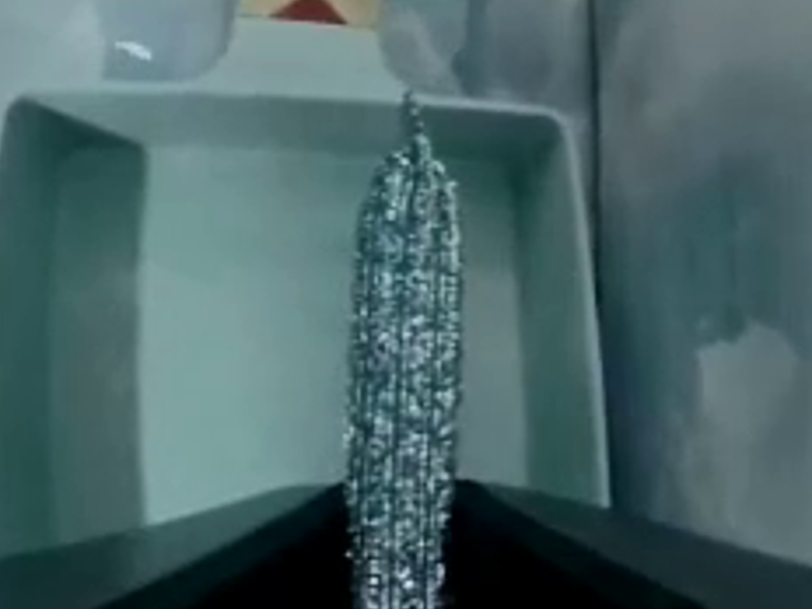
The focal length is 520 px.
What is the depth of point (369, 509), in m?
0.094
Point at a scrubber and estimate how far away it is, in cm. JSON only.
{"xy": [404, 372], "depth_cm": 9.9}
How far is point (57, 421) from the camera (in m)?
0.129
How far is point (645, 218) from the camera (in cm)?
16.2
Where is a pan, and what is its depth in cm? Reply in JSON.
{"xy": [166, 295], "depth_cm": 14.5}
